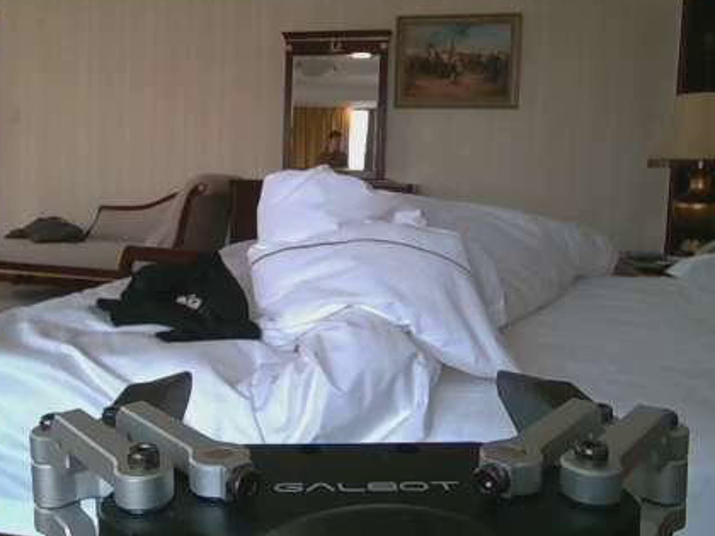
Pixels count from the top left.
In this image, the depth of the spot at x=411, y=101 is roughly 438cm.
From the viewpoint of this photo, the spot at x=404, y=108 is 439cm away.
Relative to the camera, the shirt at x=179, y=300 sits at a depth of 134cm.
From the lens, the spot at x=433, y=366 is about 104cm away.
